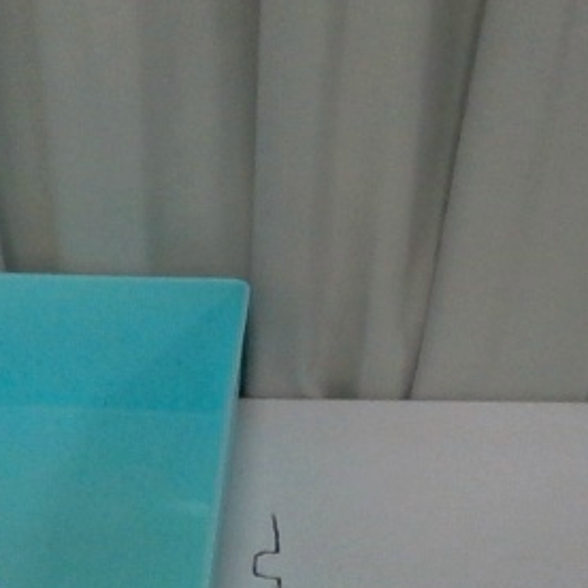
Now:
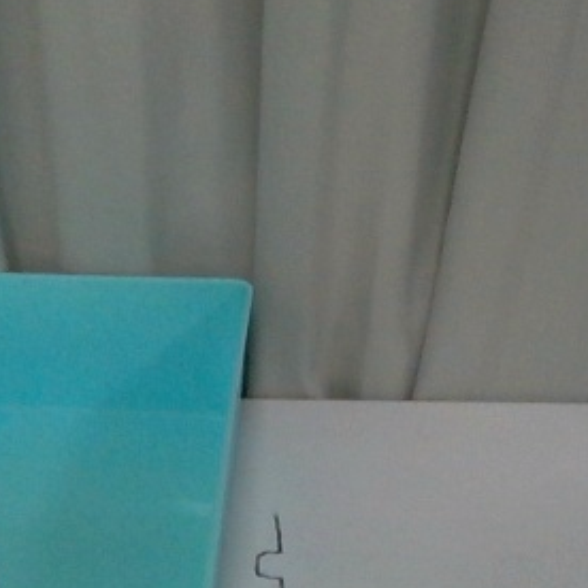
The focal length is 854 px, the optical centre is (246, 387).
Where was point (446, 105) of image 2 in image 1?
[443, 104]
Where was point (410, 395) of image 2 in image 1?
[407, 394]
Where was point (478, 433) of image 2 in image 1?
[476, 432]
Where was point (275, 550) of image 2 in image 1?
[273, 550]
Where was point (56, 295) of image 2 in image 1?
[53, 295]
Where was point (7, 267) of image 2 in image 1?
[4, 267]
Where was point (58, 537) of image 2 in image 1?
[56, 538]
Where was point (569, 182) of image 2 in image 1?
[567, 180]
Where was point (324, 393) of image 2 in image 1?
[322, 392]
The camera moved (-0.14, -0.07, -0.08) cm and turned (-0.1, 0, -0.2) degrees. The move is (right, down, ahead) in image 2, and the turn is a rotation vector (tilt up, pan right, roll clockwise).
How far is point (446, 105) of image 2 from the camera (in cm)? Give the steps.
In image 1: (443, 104)
Lens distortion: small
Corrected for the turn = (443, 104) rotated by (0.1, 0, 0.2) degrees = (444, 103)
Shift in x = 444 - 446 = -2 px, too small to triangulate
Depth by eye ≈ 50.4 cm
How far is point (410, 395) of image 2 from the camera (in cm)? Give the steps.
In image 1: (407, 394)
Lens distortion: small
Corrected for the turn = (407, 394) rotated by (0.1, 0, 0.2) degrees = (407, 393)
Shift in x = 407 - 410 = -3 px, too small to triangulate
Depth by eye ≈ 62.3 cm
